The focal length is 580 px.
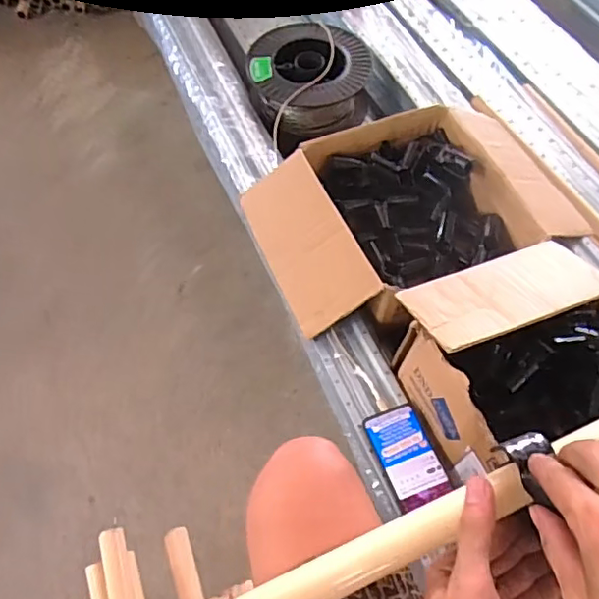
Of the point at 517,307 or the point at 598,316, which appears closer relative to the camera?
the point at 517,307

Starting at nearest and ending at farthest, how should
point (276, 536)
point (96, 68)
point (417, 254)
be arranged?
point (276, 536)
point (417, 254)
point (96, 68)

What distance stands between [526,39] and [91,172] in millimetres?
998

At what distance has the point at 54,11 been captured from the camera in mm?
1480

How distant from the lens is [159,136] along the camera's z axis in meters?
1.28

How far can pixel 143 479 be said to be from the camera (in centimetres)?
92.0

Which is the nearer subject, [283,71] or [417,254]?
[417,254]

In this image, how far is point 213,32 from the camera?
1.28 metres

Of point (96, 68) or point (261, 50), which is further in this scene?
point (96, 68)

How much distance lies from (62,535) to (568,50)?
1353mm

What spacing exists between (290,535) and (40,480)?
2.115 ft

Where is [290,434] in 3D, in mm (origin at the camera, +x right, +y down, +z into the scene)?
(-15, 217, 939)

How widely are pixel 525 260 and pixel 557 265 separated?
43mm

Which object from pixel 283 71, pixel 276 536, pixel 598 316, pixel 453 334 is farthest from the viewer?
pixel 283 71

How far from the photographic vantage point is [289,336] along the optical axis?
102.7cm

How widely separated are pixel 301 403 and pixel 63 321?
0.48 m

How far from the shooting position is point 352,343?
0.85 m

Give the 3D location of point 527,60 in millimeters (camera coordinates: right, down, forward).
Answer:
(494, -517, 1263)

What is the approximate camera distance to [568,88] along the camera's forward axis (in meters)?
1.20

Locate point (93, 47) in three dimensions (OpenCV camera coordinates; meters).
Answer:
(-0.506, -0.619, 1.435)

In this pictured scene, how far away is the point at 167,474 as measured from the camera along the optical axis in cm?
92.5

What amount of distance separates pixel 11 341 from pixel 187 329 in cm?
33.9

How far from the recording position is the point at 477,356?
32.33 inches
